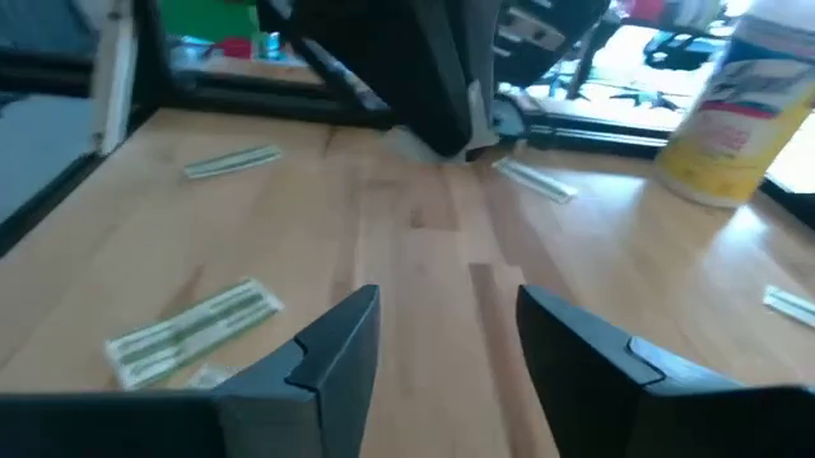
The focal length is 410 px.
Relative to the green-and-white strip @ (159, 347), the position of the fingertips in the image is higher.
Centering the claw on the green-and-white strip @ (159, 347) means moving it 0.16 m left and 0.09 m down.
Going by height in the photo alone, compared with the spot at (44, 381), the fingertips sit higher.
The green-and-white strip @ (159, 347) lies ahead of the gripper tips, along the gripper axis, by 0.10 m.
